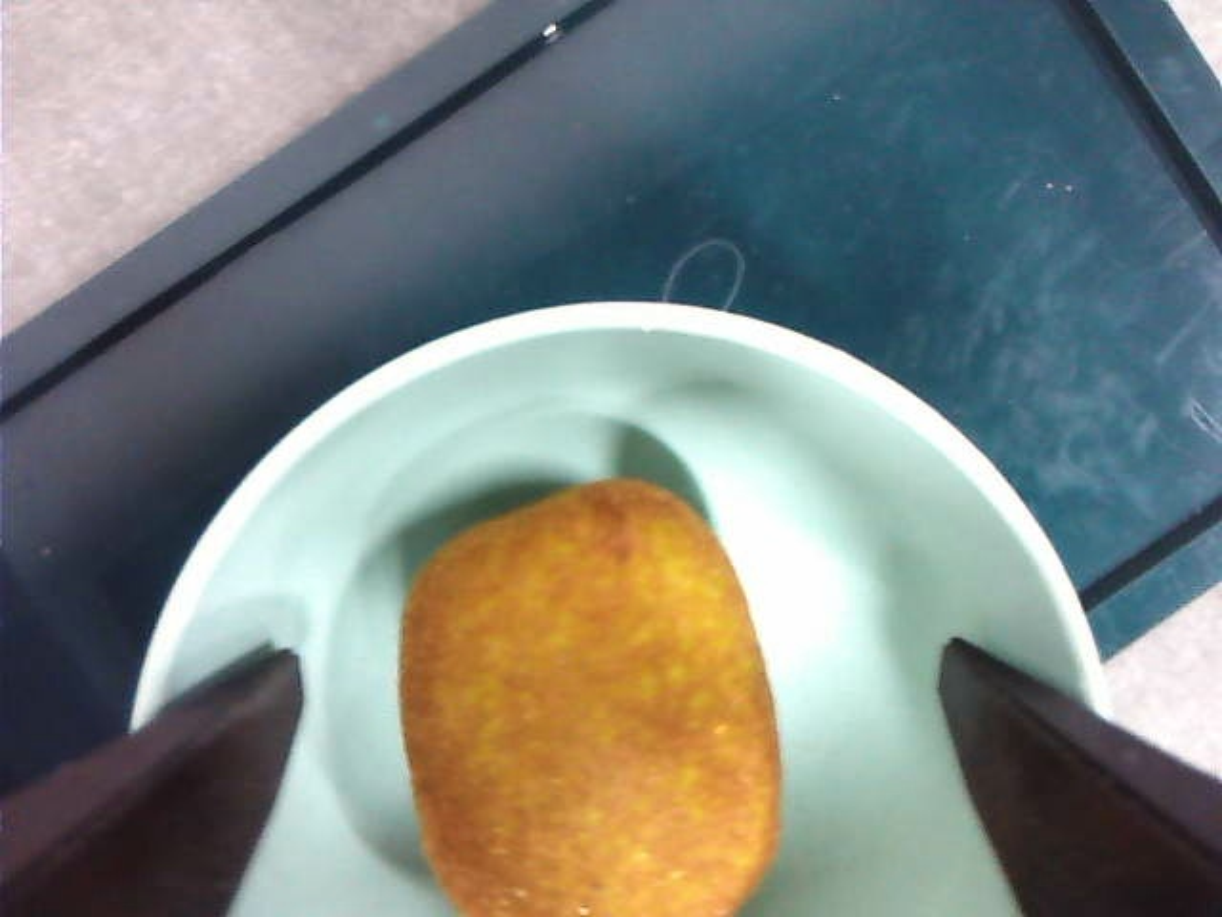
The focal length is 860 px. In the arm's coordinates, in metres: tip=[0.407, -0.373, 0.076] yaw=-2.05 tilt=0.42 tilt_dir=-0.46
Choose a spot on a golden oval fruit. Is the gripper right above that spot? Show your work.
Golden oval fruit: pixel (589, 698)
Going straight down, the gripper lands at: (632, 667)
Error right in the image ~ -0.006 m
Error up in the image ~ -0.003 m
Image right, in the arm's axes = (cos(yaw), sin(yaw)) = (cos(-2.05), sin(-2.05)) = (-0.461, -0.887)
Image up, in the arm's axes = (-sin(yaw), cos(yaw)) = (0.887, -0.461)
Move = error right * image right + error up * image up = -0.006 * (-0.461, -0.887) + (-0.003) * (0.887, -0.461) = (0.000, 0.007) m
Goal = tip + move = (0.407, -0.373) + (0.000, 0.007) = (0.407, -0.366) m
Length of the move = sqrt(0.000**2 + 0.007**2) = 0.007 m
Lined up (within 0.02 m)? 0.007 < 0.02, so yes
